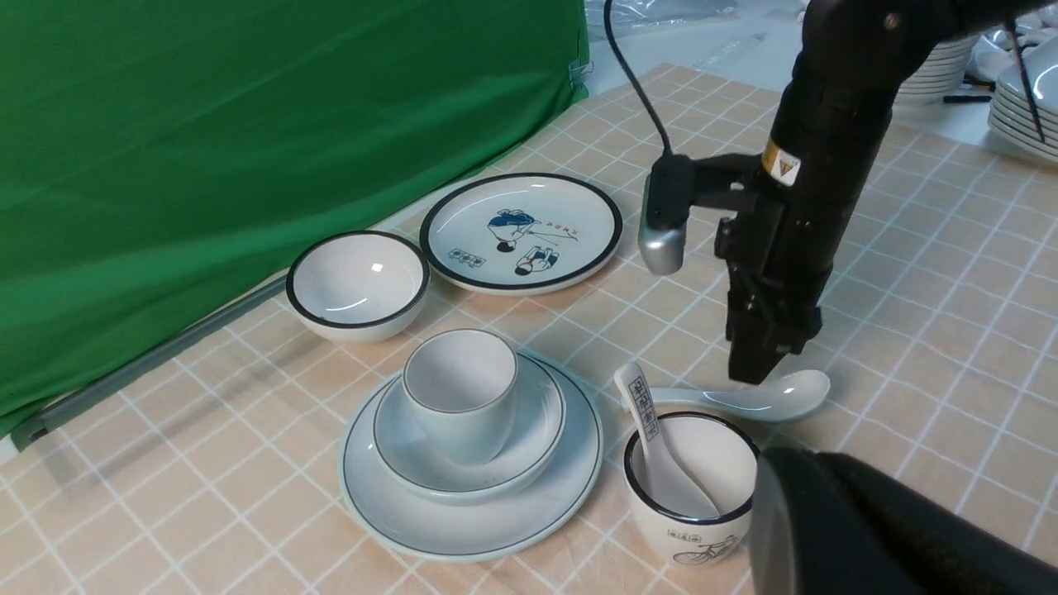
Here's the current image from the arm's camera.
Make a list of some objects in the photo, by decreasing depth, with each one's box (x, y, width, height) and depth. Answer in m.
stacked white plate: [896, 36, 82, 68]; 0.804 m
green cloth: [0, 0, 588, 436]; 0.583 m
white ceramic spoon: [651, 370, 180, 53]; 0.537 m
light blue plate: [338, 358, 266, 205]; 0.474 m
white cup with spoon: [615, 364, 144, 202]; 0.457 m
white ceramic spoon: [614, 363, 105, 156]; 0.448 m

